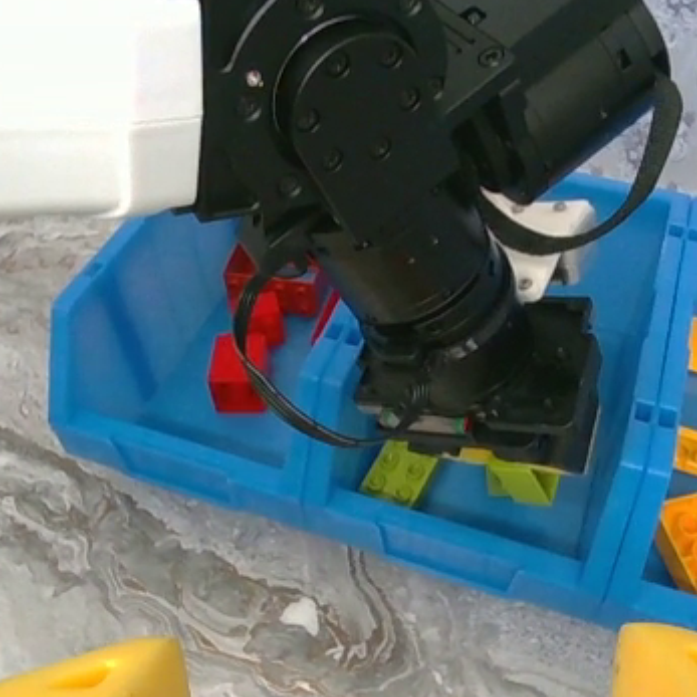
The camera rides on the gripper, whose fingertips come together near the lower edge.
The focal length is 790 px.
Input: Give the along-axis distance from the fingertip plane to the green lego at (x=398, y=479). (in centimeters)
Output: 30.3
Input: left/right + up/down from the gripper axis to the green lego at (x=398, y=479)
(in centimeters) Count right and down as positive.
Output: (0.5, 17.1)
